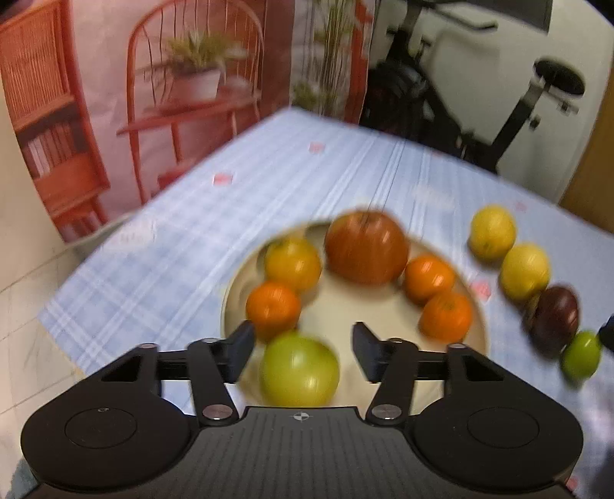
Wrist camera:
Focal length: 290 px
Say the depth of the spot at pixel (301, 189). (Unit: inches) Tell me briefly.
I'd say 12.9 inches.

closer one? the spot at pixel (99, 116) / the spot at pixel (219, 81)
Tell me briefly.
It's the spot at pixel (99, 116).

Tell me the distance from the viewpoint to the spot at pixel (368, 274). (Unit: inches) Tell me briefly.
That's 7.7 inches.

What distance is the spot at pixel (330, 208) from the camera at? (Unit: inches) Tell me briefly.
Roughly 12.0 inches from the viewpoint.

